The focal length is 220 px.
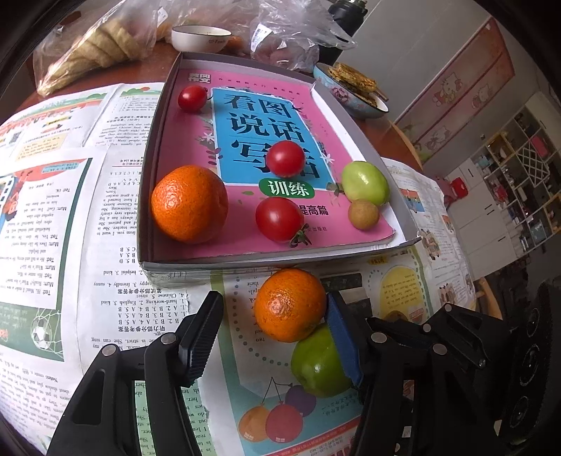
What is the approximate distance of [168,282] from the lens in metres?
0.10

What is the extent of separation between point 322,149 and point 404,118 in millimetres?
1659

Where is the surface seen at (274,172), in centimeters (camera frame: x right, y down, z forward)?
(-0.2, -5.3, 16.6)

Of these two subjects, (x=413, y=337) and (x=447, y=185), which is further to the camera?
(x=447, y=185)

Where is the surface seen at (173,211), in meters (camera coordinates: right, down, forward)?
(-0.047, -0.013, 0.091)

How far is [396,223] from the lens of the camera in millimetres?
200

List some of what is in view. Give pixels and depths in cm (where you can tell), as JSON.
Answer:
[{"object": "newspaper", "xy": [70, 228]}, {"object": "pink-and-blue book", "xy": [252, 140], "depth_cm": 18.7}, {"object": "shallow grey tray", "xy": [165, 133], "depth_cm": 15.2}, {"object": "white bowl", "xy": [201, 37]}, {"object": "loose orange", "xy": [290, 304], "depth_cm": 9.9}, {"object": "small brown fruit", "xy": [363, 214], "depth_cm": 16.8}]

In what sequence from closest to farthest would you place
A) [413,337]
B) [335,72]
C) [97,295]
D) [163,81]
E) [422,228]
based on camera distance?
[97,295] → [413,337] → [163,81] → [422,228] → [335,72]

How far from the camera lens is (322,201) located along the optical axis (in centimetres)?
18.4

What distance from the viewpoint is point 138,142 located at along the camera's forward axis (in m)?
0.15

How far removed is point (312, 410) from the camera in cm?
11.0

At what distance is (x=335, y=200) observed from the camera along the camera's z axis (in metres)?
0.19

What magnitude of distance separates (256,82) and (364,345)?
333 millimetres

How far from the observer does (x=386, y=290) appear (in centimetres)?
18.2

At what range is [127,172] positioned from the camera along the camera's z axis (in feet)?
0.44

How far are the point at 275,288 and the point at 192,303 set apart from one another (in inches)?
2.08

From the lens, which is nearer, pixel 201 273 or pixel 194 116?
pixel 201 273

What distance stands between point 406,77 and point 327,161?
148.6 centimetres
